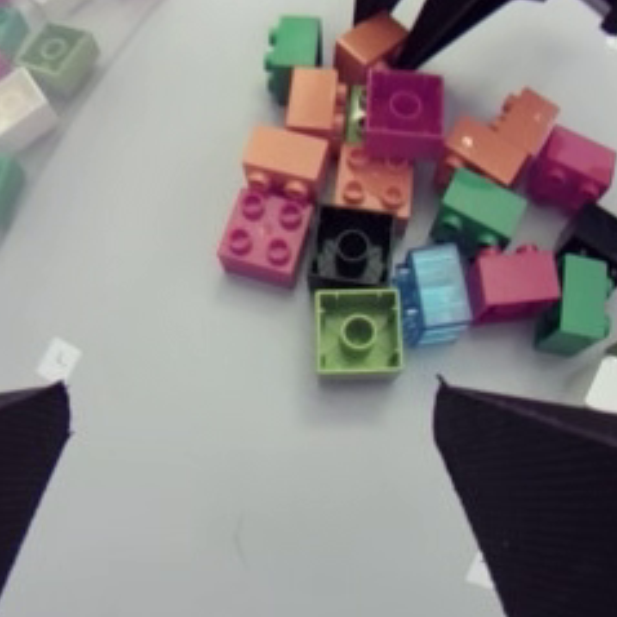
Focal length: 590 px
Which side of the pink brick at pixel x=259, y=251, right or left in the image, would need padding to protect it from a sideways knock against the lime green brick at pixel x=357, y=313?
right

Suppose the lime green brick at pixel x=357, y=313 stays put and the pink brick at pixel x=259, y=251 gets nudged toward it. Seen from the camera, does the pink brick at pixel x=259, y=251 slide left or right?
right

